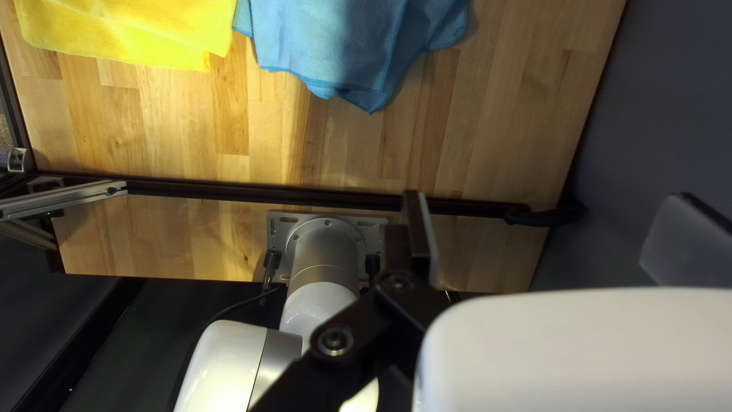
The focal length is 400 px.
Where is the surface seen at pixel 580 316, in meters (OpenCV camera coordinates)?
(0.039, 0.019, 0.072)

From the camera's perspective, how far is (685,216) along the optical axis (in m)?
0.126

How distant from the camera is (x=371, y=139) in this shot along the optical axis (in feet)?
1.876

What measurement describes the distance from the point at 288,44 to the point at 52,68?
30.1cm

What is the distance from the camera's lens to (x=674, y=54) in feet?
1.434

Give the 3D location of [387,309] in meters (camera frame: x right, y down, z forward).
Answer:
(0.005, 0.024, 0.099)

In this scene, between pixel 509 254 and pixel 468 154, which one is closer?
pixel 468 154

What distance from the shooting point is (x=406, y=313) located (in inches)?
3.67

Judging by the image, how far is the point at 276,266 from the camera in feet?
2.050

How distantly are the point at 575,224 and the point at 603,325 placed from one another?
22.97 inches

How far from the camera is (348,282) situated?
19.71 inches

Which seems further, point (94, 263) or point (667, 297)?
point (94, 263)

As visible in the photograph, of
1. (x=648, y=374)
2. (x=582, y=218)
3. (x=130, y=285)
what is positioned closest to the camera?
(x=648, y=374)

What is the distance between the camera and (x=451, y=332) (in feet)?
0.236

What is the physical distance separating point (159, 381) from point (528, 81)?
86.4cm

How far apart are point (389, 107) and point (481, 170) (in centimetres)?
17.1

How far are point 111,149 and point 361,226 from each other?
0.365 m

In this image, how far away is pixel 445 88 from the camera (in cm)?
55.1

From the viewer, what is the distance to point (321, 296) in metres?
0.448

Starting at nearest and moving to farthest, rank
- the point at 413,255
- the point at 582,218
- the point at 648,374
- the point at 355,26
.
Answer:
the point at 648,374
the point at 413,255
the point at 355,26
the point at 582,218

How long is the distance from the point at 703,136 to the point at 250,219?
21.89 inches

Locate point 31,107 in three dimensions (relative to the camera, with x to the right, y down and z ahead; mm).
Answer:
(-434, -135, 522)

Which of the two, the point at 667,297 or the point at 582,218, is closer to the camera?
the point at 667,297
